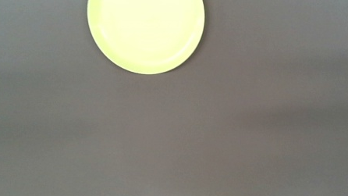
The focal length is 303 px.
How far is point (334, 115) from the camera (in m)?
0.545
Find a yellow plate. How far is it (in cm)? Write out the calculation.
Pixel: (145, 13)
Opposite edges: (87, 14), (204, 14)
Size in pixels = 204 - 87 = 117 px
Real size ≈ 18.8 cm
Depth = focal length * real size / size in pixels = 303 * 18.8 / 117 = 48.7 cm
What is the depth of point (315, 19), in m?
0.492
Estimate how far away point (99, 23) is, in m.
0.491
